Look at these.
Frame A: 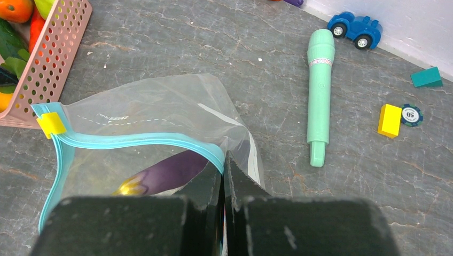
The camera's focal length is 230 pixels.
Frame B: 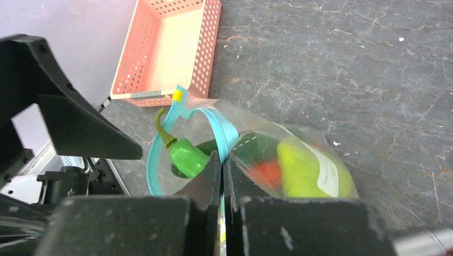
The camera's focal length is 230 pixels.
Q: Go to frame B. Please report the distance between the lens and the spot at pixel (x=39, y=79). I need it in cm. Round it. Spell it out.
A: Seventeen centimetres.
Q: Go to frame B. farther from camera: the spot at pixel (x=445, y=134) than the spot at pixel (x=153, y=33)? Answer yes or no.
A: No.
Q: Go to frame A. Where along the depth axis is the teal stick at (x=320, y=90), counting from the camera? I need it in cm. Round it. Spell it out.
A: Thirty-six centimetres.
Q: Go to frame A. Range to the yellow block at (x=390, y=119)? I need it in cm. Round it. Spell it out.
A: Thirty-seven centimetres.
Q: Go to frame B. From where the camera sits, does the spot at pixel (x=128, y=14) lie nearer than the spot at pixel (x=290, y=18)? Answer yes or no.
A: No.
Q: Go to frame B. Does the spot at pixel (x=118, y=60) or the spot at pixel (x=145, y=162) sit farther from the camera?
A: The spot at pixel (x=118, y=60).
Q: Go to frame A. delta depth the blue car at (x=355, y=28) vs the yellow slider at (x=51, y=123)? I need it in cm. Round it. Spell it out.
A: Twenty-eight centimetres.
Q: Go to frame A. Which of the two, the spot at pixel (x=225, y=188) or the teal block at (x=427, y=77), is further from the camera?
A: The teal block at (x=427, y=77).
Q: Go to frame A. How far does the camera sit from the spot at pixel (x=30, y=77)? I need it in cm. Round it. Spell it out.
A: Thirty-four centimetres.
